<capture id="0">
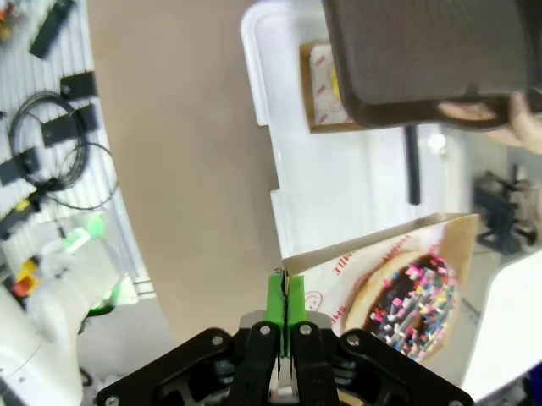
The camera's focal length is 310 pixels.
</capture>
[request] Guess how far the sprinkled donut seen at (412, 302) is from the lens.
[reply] around 160 millimetres
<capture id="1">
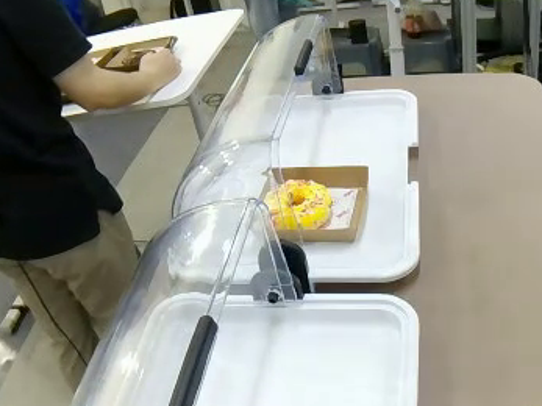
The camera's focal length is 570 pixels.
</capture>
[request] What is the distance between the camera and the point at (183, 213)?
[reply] around 544 millimetres
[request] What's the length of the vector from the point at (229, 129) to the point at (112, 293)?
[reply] around 725 millimetres
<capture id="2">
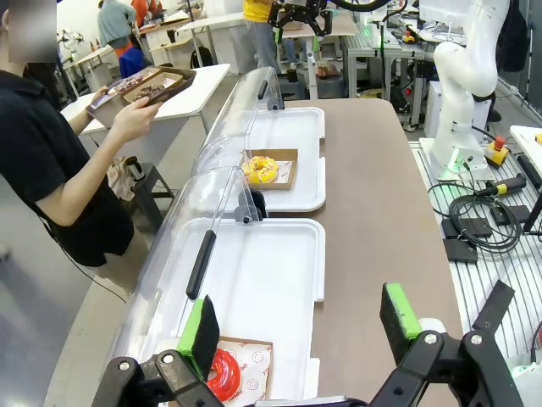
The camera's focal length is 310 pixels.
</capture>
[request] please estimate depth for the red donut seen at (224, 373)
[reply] around 398 millimetres
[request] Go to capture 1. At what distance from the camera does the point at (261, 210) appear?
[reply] around 524 millimetres
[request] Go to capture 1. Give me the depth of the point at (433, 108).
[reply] around 932 millimetres
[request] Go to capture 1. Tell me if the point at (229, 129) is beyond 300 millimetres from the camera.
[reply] yep
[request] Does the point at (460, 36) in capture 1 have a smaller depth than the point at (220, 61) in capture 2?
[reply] yep
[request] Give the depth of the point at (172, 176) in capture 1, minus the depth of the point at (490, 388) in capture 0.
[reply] 1725 millimetres
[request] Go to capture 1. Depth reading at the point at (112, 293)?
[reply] around 1222 millimetres
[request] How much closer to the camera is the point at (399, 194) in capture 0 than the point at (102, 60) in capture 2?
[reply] 2970 millimetres
